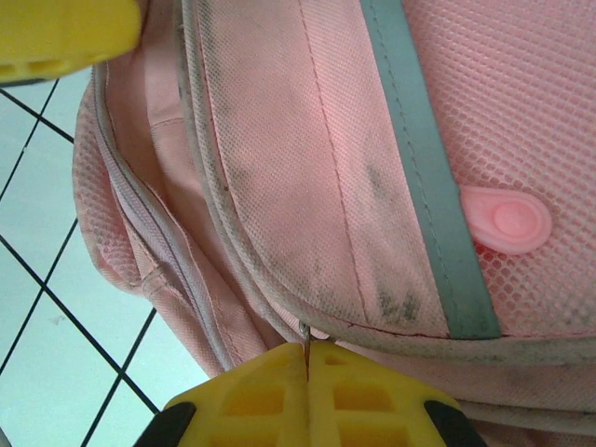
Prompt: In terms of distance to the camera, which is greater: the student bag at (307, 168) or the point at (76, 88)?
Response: point at (76, 88)

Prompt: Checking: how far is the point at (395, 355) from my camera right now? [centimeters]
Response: 8.6

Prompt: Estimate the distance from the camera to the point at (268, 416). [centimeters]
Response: 6.0

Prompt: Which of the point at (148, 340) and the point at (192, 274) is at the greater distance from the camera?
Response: point at (148, 340)

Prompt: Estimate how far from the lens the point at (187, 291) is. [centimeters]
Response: 13.5

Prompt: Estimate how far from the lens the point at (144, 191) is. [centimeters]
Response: 13.7

